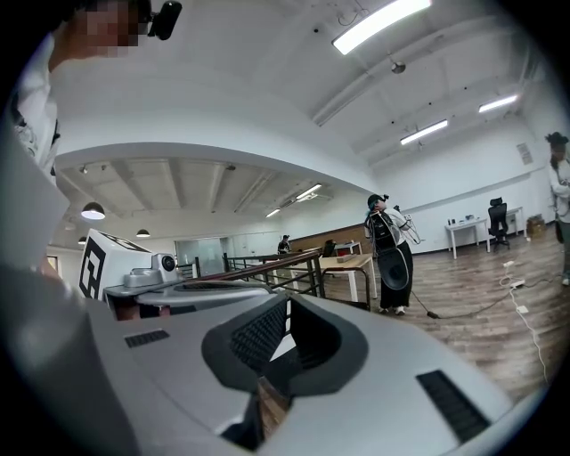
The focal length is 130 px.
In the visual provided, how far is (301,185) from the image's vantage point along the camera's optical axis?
510.8cm

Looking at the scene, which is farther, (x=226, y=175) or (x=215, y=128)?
(x=226, y=175)

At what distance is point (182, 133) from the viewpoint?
0.853 meters

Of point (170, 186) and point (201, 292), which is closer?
point (201, 292)

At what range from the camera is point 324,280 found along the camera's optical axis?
359.1 cm

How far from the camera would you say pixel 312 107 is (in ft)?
6.631

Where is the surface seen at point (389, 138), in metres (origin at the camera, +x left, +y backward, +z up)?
(-2.549, -2.497, 2.262)

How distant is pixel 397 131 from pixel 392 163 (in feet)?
4.539

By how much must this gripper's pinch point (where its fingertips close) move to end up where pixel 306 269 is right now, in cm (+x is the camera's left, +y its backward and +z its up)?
(-27.1, -168.7, -50.4)

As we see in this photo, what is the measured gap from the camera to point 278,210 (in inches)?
252.09

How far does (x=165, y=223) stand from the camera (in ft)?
16.088

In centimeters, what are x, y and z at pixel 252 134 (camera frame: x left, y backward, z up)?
(39.8, -132.0, 106.8)

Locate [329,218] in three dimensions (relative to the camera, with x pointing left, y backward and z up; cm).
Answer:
(-185.5, -571.7, 44.9)

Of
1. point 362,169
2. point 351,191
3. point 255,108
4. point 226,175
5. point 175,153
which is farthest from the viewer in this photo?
point 351,191

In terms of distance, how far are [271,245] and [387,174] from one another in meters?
5.703

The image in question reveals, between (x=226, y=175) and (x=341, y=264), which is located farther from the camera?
(x=226, y=175)

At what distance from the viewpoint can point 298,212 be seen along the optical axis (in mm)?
6683

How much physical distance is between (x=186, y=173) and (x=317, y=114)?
152.53 inches

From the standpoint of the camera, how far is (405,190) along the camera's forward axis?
3.249 m

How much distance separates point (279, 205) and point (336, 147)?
13.415 feet

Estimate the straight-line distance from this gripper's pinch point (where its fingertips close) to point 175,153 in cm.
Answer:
153.4

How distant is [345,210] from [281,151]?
431.1cm

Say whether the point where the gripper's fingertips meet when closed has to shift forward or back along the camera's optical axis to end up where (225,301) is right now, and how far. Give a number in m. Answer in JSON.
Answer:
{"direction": "back", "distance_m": 0.022}

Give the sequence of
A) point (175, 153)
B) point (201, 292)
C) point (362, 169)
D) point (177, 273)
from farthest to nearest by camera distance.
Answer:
1. point (362, 169)
2. point (175, 153)
3. point (177, 273)
4. point (201, 292)

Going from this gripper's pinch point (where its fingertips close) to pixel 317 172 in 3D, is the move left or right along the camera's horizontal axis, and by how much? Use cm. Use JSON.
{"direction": "right", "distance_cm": 46.3}

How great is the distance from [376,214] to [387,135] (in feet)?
9.210

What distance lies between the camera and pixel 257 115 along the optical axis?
1428mm
